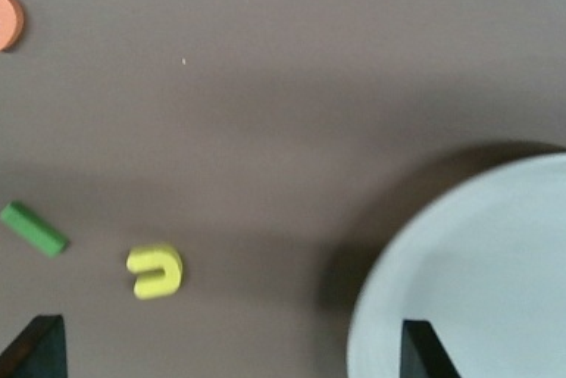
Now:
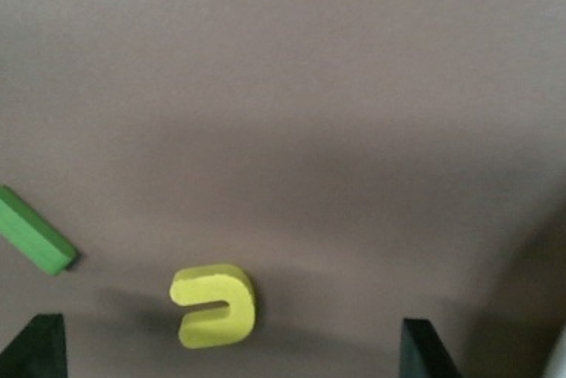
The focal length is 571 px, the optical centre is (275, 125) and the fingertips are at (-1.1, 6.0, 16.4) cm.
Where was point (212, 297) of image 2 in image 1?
[153, 266]
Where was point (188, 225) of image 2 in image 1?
[136, 220]
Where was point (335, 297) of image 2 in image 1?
[233, 258]
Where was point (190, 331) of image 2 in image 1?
[141, 288]
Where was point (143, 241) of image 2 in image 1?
[108, 232]
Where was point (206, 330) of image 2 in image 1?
[151, 287]
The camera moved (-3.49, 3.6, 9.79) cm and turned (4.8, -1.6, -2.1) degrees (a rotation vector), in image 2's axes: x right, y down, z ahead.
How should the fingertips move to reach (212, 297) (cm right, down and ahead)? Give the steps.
Match in image 1: (153, 266)
Lens distortion: small
Corrected for the turn = (153, 266) rotated by (-4.8, 1.6, 2.1) degrees = (161, 313)
Disparity in x = 161 − 212 = -51 px
Pixels from centre = 161 − 275 = -114 px
Depth = (focal length × move right − pixels from centre × move ahead) ÷ disparity = (571 × (-3.49) − (-114) × 9.79) ÷ (-51) = (-1992.79 − (-1116.06)) ÷ (-51) = -876.73 ÷ (-51) = 17.2 cm
Right of the camera = (x − centre x) × depth ÷ focal length = (212 − 275) × 17.2 ÷ 571 = -1.9 cm
Down from the camera = (y − centre y) × depth ÷ focal length = (297 − 125) × 17.2 ÷ 571 = 5.2 cm
Offset = (right, down, depth) − fingertips = (-1.9, 5.2, 17.2) − (-1.1, 6.0, 16.4) = (-0.8, -0.8, 0.8) cm
Would closing now pinch that exact spot? maybe
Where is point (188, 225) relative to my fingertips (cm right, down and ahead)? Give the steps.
Match in image 1: (136, 220)
Lens distortion: small
Corrected for the turn = (136, 220) rotated by (-4.8, 1.6, 2.1) degrees = (146, 264)
Disparity in x = 146 − 188 = -42 px
Pixels from centre = 146 − 275 = -129 px
Depth = (focal length × move right − pixels from centre × move ahead) ÷ disparity = (571 × (-3.49) − (-129) × 9.79) ÷ (-42) = (-1992.79 − (-1262.91)) ÷ (-42) = -729.88 ÷ (-42) = 17.4 cm
Right of the camera = (x − centre x) × depth ÷ focal length = (188 − 275) × 17.4 ÷ 571 = -2.7 cm
Down from the camera = (y − centre y) × depth ÷ focal length = (225 − 125) × 17.4 ÷ 571 = 3.0 cm
Offset = (right, down, depth) − fingertips = (-2.7, 3.0, 17.4) − (-1.1, 6.0, 16.4) = (-1.6, -3.0, 1.0) cm
Would closing now pinch that exact spot? no
